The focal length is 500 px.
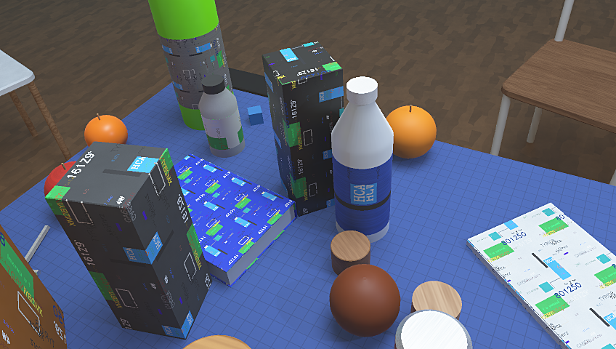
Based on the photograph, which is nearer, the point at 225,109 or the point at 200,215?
the point at 200,215

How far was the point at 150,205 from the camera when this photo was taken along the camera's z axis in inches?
16.39

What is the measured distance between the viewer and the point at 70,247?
62.0 centimetres

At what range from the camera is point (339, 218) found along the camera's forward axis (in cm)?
58.3

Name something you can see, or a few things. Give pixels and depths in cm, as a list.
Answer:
- bottle (221, 118): 68.3 cm
- box (304, 121): 53.9 cm
- block (255, 115): 77.3 cm

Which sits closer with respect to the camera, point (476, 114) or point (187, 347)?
point (187, 347)

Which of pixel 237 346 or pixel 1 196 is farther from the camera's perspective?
pixel 1 196

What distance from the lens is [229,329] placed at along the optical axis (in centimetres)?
51.8

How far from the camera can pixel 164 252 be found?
44.9 centimetres

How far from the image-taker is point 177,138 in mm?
774

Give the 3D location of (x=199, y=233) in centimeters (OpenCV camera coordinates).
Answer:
(-12.7, 6.8, 58.3)

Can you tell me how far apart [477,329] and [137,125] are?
0.592 m

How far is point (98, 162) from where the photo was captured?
42.7cm

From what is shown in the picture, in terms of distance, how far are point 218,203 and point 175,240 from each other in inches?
6.06

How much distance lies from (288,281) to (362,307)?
0.404ft

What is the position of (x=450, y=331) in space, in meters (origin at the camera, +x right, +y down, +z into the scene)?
(0.100, 0.111, 0.352)

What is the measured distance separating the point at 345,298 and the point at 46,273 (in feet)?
1.212

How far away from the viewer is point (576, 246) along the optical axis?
551 mm
